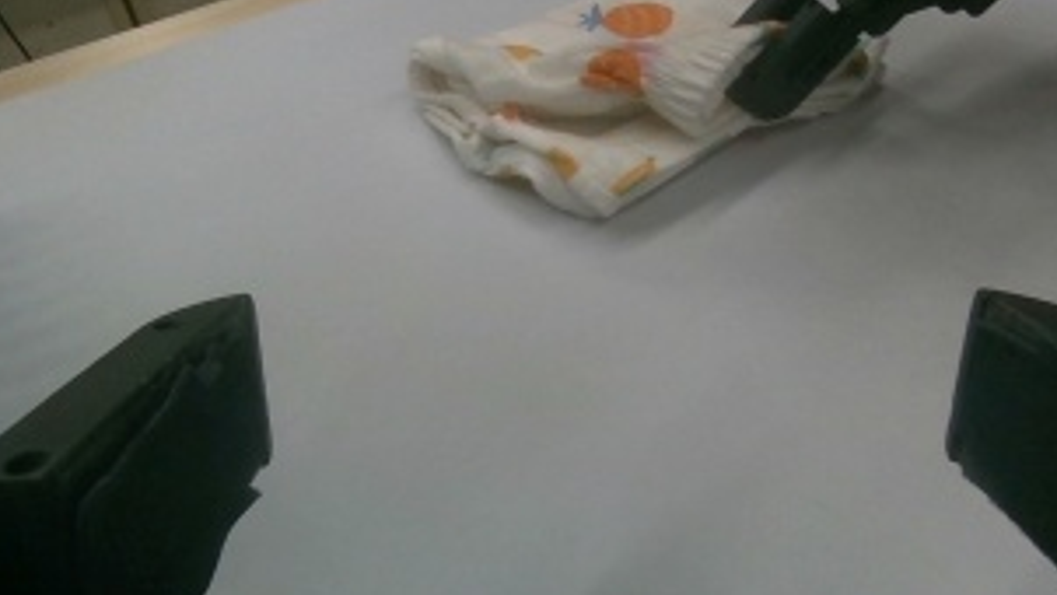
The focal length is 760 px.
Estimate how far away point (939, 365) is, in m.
0.193
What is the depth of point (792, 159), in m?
0.266
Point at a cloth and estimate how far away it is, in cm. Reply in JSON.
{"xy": [575, 103], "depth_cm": 25.5}
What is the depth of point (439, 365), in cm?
20.5
